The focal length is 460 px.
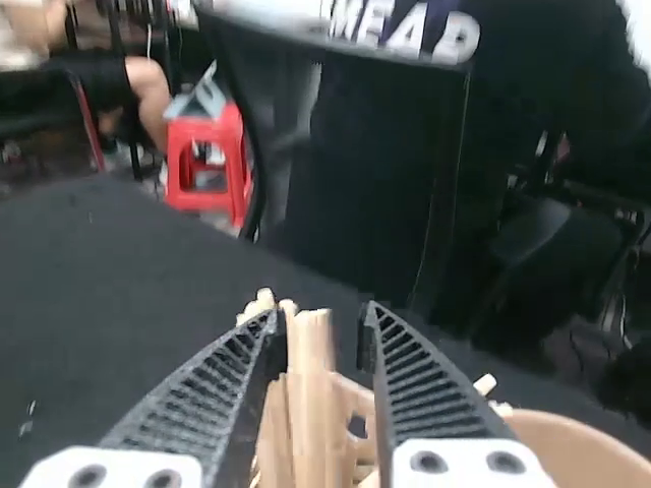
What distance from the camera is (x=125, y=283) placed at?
0.423 m

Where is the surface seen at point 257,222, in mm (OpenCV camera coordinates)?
(-155, -44, 897)

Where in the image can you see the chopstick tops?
(306,357)

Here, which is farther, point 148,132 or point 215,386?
point 148,132

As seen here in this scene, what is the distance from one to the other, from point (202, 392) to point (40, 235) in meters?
0.476

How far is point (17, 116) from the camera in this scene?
1.458m

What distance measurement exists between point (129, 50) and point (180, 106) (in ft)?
1.442

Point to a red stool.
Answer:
(208, 151)

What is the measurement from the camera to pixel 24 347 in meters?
0.350

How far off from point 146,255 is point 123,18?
1734 mm

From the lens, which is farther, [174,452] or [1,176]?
[1,176]

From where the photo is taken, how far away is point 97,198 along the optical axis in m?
0.542

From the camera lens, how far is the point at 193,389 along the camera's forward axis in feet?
0.314

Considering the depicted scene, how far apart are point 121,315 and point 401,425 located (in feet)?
1.172

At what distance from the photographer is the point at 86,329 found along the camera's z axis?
0.370 m

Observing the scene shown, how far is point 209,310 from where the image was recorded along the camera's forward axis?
39.9 centimetres

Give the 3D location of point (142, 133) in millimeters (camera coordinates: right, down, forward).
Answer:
(-754, -431, 1790)

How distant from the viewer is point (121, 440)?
0.081m

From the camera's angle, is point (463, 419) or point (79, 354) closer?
point (463, 419)
